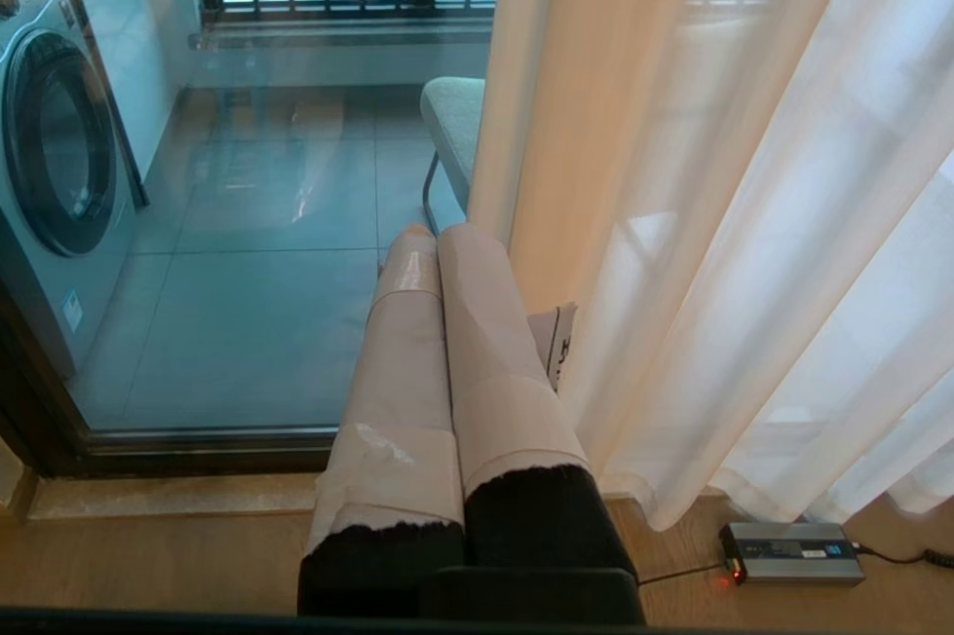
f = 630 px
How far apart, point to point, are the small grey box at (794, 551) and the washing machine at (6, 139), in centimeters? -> 147.7 cm
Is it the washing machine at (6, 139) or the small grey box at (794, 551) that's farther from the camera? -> the small grey box
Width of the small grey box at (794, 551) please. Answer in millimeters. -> 105 mm
